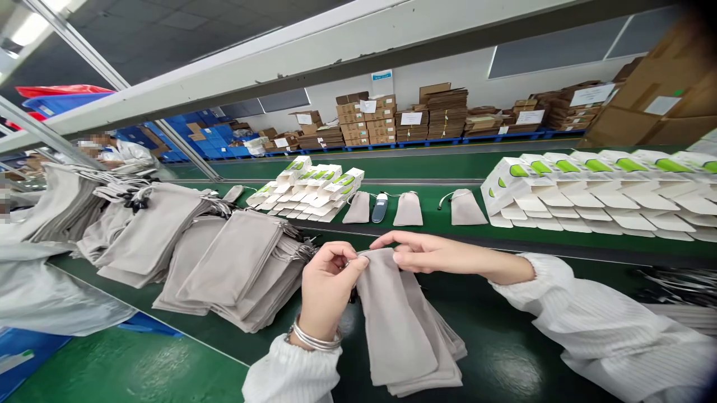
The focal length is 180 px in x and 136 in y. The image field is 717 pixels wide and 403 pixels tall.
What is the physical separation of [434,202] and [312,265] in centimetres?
49.2

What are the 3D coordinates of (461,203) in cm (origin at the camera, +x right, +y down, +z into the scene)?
(31.4, 0.2, 52.1)

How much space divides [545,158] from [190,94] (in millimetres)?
852

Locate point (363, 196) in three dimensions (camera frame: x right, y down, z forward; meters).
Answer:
(0.033, -0.028, 0.619)

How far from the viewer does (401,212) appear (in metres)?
0.53

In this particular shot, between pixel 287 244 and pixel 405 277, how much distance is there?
229 millimetres

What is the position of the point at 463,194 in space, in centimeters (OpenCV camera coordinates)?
(33.4, -3.3, 54.2)

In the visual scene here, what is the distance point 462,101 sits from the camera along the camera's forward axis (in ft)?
8.03

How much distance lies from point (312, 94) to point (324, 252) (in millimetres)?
5543

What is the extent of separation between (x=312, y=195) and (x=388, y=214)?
0.26 m

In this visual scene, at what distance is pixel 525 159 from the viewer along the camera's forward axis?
0.49 metres

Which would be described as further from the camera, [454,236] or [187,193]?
[454,236]

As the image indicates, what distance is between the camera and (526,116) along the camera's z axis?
2551 millimetres

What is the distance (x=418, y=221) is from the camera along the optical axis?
0.48m

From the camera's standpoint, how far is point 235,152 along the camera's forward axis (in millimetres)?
4724

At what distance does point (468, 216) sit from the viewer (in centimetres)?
47.0

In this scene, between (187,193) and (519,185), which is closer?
(187,193)

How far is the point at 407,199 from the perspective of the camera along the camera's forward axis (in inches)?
22.36

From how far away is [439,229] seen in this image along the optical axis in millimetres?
469

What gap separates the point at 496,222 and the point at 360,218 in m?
0.36
